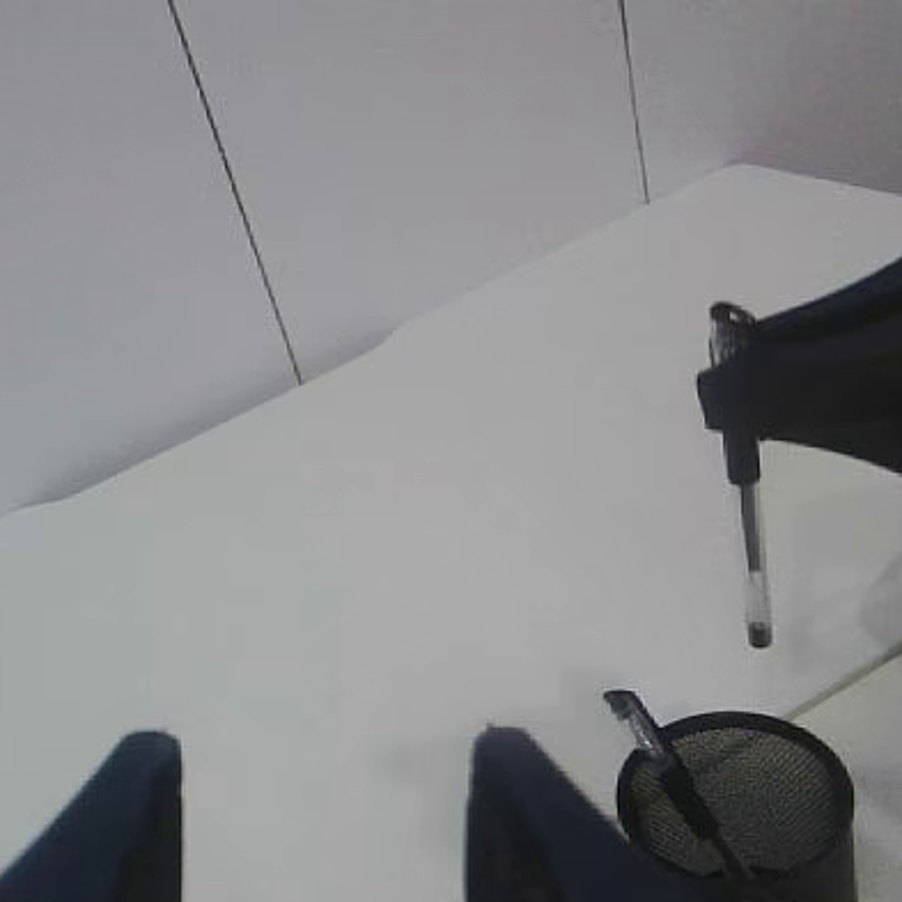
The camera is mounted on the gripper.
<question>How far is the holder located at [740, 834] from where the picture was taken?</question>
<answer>It's 45 cm away.</answer>
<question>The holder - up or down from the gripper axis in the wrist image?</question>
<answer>I'd say down.</answer>
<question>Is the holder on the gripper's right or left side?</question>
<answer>Right, I think.</answer>
